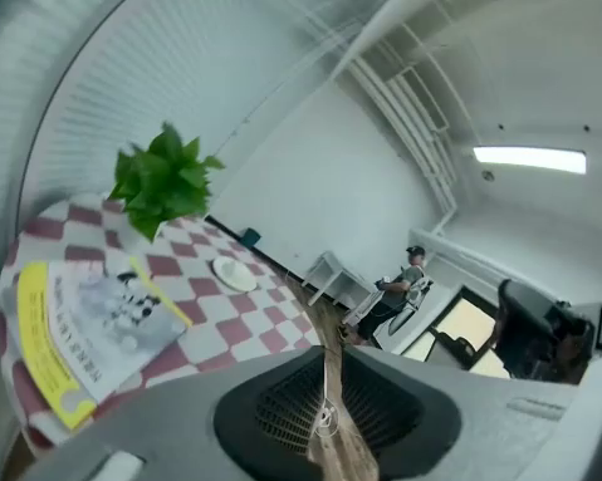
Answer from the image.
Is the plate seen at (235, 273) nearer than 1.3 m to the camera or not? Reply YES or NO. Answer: YES
